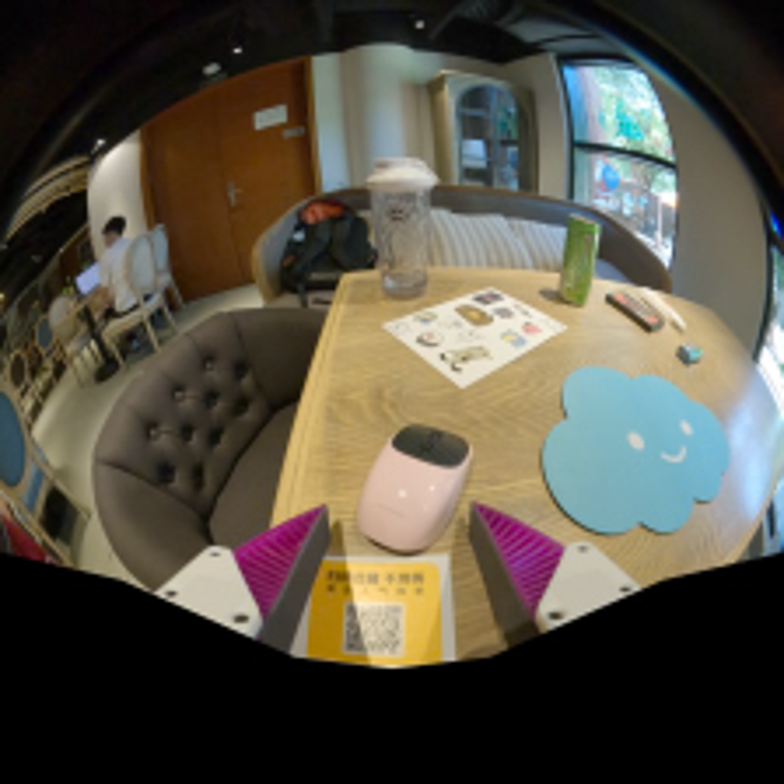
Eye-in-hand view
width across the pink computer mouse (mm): 58
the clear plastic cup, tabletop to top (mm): 210
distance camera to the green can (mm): 355
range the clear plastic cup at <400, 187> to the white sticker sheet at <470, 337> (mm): 217
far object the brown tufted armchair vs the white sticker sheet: brown tufted armchair
